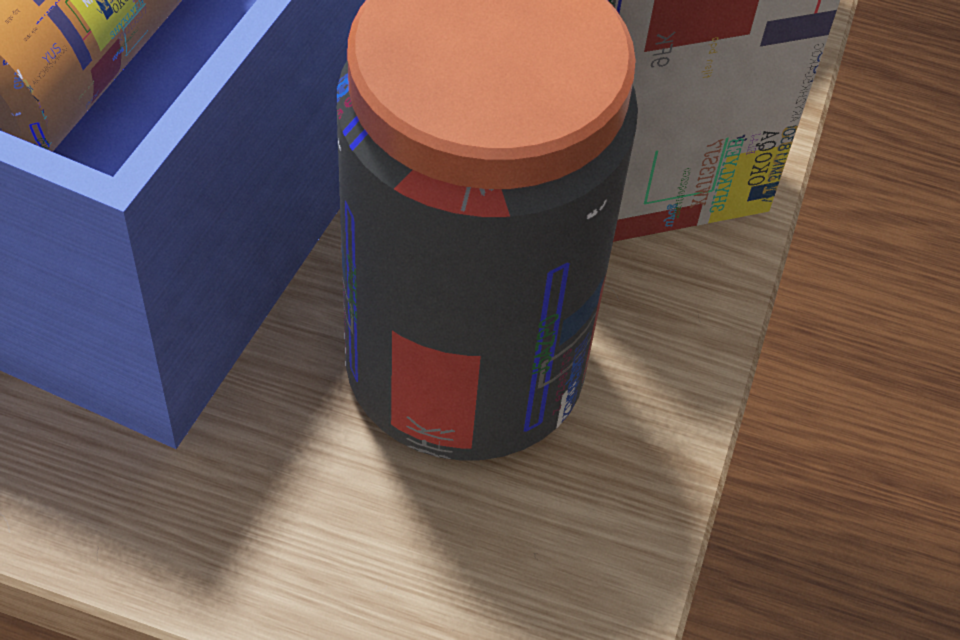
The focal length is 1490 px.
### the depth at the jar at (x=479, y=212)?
37.3 centimeters

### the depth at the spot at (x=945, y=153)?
184.6 centimeters

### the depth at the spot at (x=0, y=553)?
45.3 centimeters

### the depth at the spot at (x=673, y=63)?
46.5 centimeters

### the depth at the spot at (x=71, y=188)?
38.3 centimeters

